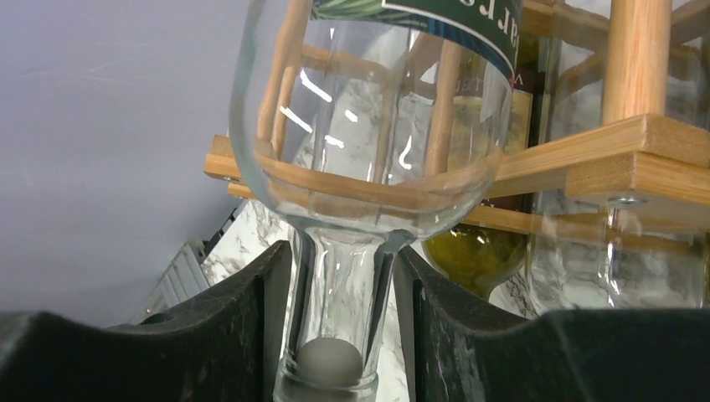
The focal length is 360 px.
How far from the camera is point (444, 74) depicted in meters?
0.098

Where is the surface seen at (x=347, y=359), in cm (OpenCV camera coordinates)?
(-0.3, 5.3, 12.2)

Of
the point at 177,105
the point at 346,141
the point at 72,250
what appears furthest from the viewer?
the point at 72,250

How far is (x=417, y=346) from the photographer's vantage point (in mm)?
95

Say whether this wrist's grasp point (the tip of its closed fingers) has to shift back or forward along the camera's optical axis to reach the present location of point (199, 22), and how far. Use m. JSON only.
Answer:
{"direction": "forward", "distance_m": 0.207}

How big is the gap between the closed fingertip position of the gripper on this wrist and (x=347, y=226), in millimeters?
45

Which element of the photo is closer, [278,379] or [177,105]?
[278,379]

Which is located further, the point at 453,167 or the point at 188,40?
the point at 188,40

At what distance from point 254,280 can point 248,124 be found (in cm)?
4.4

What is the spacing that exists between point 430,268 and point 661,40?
0.082 m

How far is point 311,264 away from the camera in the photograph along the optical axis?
0.118 metres

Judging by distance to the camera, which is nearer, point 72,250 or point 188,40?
point 188,40

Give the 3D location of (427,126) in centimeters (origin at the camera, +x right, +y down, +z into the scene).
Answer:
(1.9, -2.1, 9.9)

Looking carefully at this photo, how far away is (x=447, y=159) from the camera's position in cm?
10.2

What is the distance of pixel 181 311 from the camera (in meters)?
0.080

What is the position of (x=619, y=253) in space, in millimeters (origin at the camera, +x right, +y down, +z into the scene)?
(109, 21, 149)

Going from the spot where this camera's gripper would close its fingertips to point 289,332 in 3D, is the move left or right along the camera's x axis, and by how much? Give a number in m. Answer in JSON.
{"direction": "left", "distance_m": 0.018}

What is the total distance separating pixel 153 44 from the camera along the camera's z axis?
1.133ft

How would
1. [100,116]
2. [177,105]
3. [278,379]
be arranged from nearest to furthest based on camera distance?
1. [278,379]
2. [100,116]
3. [177,105]

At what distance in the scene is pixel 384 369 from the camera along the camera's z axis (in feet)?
1.163

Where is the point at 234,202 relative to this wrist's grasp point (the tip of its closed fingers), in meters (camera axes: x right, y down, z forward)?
(-0.176, -0.021, 0.390)

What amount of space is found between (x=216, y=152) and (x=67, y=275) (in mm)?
451

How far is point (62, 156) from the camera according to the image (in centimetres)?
36.4

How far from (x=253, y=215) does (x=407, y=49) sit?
431 mm

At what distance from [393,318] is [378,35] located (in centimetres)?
31.0

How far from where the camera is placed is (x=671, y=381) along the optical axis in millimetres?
30

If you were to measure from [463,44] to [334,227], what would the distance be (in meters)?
0.061
